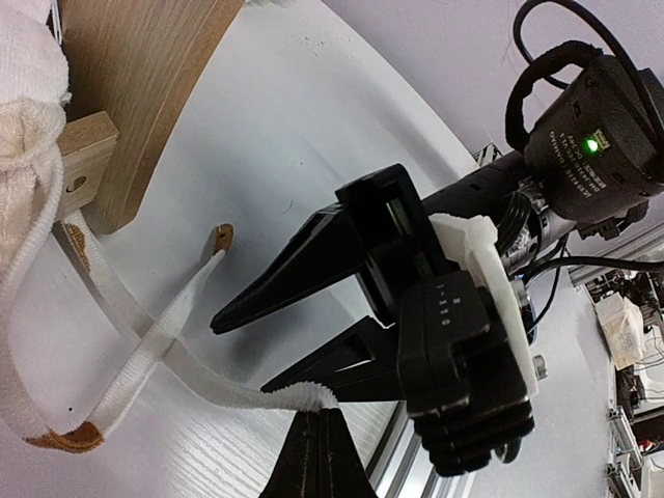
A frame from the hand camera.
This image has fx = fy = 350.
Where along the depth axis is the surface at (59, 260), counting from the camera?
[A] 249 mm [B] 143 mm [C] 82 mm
B
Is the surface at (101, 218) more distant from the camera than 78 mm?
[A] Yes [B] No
A
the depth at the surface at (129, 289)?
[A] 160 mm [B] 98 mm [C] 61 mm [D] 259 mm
A
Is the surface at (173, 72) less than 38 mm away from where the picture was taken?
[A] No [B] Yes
A
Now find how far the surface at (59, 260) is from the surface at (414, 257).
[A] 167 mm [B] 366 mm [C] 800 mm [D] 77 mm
A
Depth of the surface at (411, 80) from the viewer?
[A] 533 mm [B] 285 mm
A
